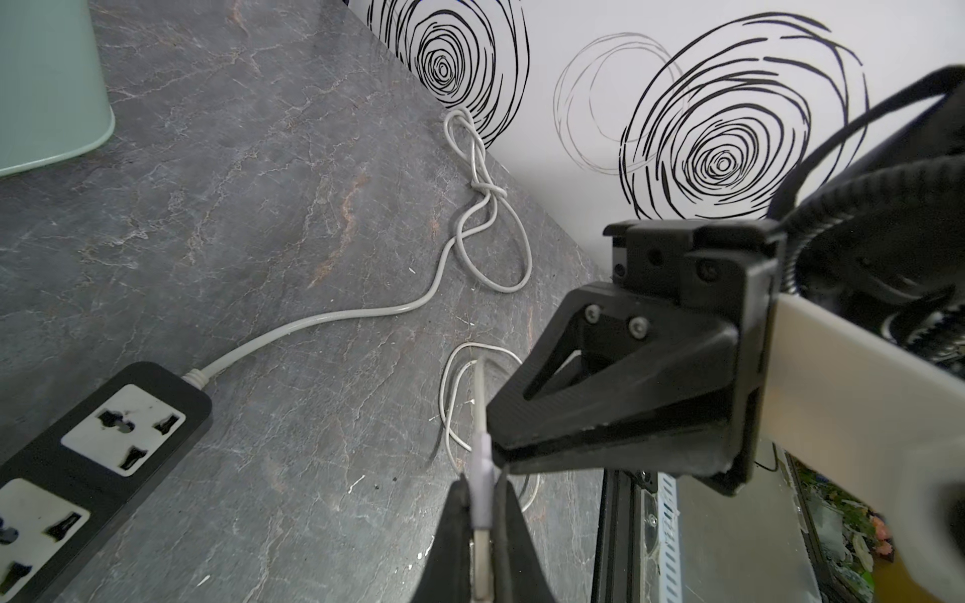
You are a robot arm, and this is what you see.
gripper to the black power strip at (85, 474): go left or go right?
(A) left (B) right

A

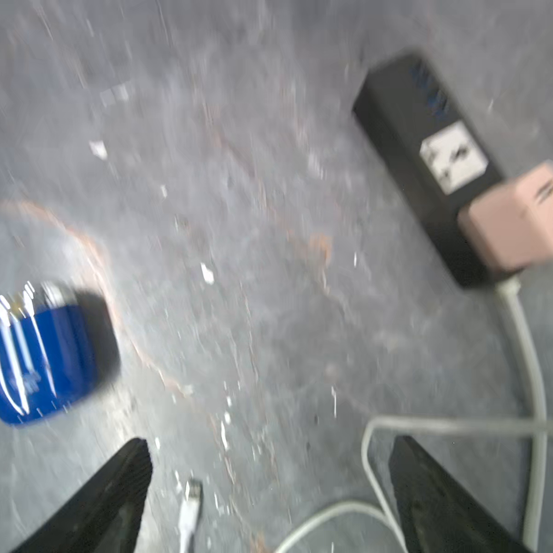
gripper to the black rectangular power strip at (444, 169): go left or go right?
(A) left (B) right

B

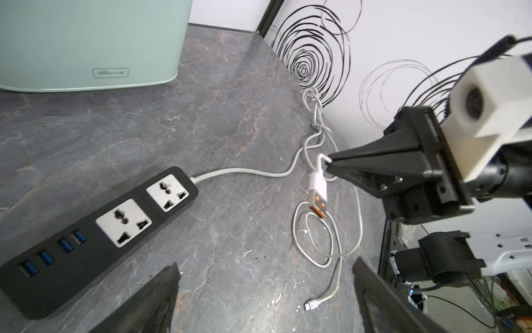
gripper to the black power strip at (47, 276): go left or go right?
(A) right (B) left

B

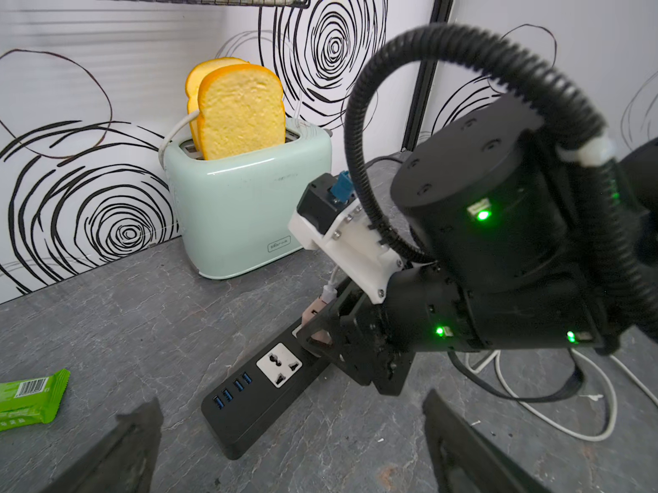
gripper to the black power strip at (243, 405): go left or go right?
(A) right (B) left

B

